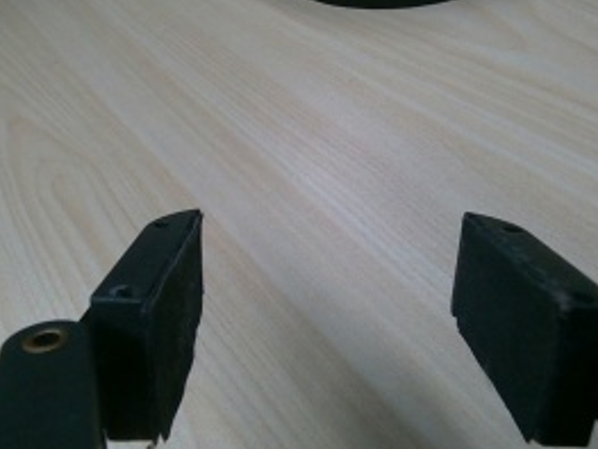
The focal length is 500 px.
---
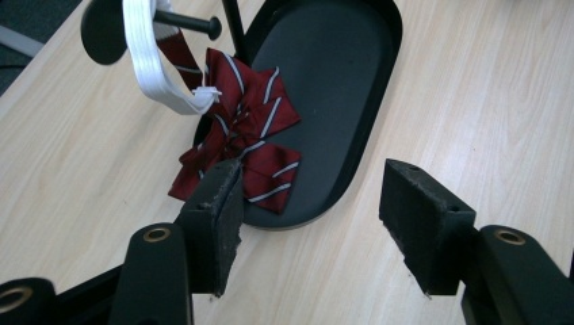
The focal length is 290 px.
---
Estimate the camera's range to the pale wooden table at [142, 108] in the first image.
8.2 in

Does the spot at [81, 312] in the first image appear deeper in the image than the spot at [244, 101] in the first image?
No

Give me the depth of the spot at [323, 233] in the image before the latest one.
6.3 in

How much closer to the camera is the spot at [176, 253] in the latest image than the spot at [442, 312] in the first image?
3.1 in

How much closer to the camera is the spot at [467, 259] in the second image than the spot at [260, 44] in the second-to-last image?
5.7 in

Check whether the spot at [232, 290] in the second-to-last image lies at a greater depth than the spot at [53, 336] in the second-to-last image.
Yes

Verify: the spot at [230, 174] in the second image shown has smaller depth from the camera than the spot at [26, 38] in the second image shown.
Yes

